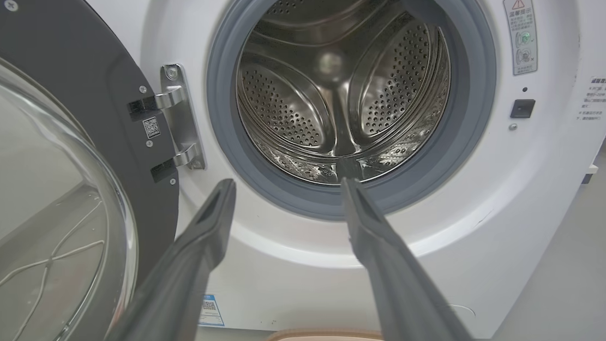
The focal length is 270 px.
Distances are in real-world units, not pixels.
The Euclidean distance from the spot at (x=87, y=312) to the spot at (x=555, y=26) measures 21.3 in.
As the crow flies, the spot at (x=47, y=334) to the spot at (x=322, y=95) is 25.6 in.
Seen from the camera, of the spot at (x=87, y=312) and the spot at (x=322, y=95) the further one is the spot at (x=322, y=95).
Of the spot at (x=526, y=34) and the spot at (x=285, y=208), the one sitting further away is the spot at (x=285, y=208).
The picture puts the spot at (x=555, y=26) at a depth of 10.4 in.
